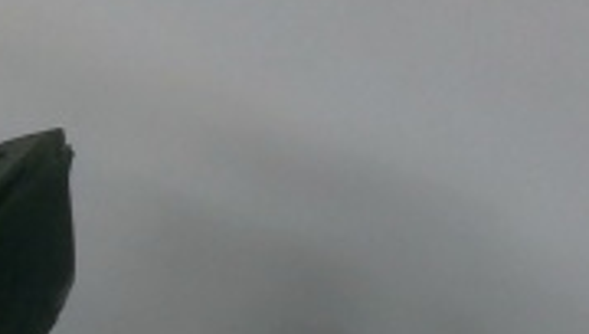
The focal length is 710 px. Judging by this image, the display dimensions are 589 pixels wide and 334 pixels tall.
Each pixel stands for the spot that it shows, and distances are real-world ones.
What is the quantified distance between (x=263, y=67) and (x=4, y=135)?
82 millimetres

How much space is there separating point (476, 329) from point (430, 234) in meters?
0.029

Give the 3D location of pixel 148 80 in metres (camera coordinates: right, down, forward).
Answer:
(-0.046, -0.027, 0.221)

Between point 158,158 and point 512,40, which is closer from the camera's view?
point 158,158

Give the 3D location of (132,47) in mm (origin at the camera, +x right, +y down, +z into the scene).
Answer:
(-52, -38, 225)

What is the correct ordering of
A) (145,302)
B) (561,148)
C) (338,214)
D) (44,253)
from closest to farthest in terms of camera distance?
(44,253)
(145,302)
(338,214)
(561,148)

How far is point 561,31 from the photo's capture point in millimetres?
257

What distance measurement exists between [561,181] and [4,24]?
18.3 cm

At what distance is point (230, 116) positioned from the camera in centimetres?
22.0

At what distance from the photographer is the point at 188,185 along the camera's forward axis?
207 mm

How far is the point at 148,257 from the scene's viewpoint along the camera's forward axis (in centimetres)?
19.6

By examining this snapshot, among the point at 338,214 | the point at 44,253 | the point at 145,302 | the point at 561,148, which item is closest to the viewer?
the point at 44,253

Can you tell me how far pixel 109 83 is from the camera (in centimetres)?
21.8

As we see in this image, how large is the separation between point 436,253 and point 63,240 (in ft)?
0.456

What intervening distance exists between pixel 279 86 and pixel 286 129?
1.6 centimetres

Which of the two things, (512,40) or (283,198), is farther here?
(512,40)

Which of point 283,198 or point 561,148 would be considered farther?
point 561,148

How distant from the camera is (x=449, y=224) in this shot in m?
0.215

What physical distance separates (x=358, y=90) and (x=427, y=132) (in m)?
0.026

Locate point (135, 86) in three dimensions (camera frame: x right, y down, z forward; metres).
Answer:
(-0.049, -0.025, 0.219)

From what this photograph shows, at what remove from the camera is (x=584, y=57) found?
0.252 meters

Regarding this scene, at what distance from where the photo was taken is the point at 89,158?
0.206 metres

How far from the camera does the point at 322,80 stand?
0.231 meters
